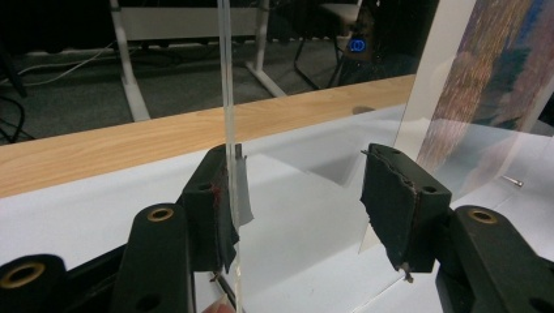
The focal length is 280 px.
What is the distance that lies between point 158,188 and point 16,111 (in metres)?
1.515

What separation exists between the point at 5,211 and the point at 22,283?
0.699 ft

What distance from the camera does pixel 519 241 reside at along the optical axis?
0.188ft

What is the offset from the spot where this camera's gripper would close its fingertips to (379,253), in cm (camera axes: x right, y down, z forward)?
(7.0, 7.4, 10.9)

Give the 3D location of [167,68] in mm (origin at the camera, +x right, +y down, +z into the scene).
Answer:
(-687, -557, 1780)

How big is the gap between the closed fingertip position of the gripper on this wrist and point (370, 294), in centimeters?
13.7

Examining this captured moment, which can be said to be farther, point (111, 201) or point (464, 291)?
point (111, 201)

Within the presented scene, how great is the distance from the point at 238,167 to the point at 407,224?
5.2 centimetres

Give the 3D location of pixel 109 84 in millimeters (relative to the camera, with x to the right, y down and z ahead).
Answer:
(-924, -401, 1551)

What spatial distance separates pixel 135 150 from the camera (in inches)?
11.73

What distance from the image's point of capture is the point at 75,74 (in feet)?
5.171

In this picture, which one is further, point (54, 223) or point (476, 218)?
point (54, 223)

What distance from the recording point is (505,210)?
11.09 inches

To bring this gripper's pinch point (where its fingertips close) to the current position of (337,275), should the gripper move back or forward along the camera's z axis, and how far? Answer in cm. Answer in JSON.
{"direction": "forward", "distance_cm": 8.7}

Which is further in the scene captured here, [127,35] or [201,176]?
[127,35]

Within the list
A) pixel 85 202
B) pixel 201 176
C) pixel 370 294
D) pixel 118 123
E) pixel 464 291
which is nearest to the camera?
pixel 464 291

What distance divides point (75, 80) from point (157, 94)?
0.457 m

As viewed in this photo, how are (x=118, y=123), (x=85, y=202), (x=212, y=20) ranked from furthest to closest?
1. (x=212, y=20)
2. (x=118, y=123)
3. (x=85, y=202)

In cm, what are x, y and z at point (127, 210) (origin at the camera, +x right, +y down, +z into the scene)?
(-11.6, 4.2, 21.9)

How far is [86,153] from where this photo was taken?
0.932ft

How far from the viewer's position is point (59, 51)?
166.0 centimetres

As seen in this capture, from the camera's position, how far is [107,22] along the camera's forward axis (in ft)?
5.429

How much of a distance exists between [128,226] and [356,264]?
0.171 metres

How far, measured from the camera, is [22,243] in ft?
0.617

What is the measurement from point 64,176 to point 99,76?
1637 millimetres

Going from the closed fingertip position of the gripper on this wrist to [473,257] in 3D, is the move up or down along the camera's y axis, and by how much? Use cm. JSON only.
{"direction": "down", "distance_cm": 1.8}

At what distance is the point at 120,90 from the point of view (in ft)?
5.000
